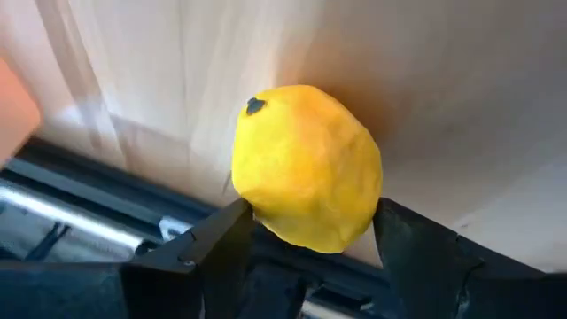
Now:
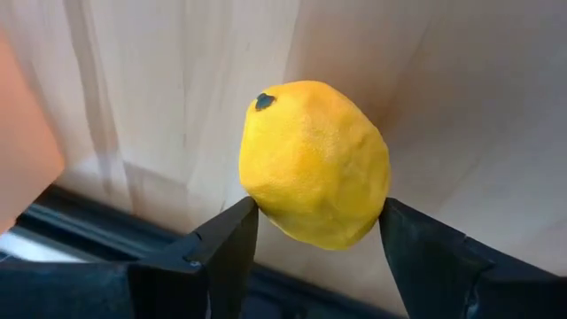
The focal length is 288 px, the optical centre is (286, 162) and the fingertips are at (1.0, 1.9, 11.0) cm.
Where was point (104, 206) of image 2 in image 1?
[93, 162]
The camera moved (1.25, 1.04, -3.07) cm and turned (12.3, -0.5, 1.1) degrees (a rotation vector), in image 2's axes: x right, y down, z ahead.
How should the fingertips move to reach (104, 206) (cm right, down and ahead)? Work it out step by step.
In image 1: (93, 162)
Lens distortion: small
Without the rotation = (93, 162) rotated by (-12.3, 0.5, -1.1) degrees = (93, 228)
Shift in y = 228 - 206 = 22 px
Pixels from centre = 228 - 162 = 66 px
Depth = (focal length · move down - pixels from centre · move ahead) / shift = (288 · 1.04 - 66 · (-3.07)) / 22 = (299.52 - (-202.62)) / 22 = 502.14 / 22 = 22.8 cm
Right of the camera ≈ -14.5 cm
Down from the camera ≈ 3.6 cm
Offset = (right, down, depth) - fingertips = (-14.5, 3.6, 22.8) - (1.0, 1.9, 11.0) = (-15.5, 1.7, 11.8) cm
Is that point where the fingertips would close? no
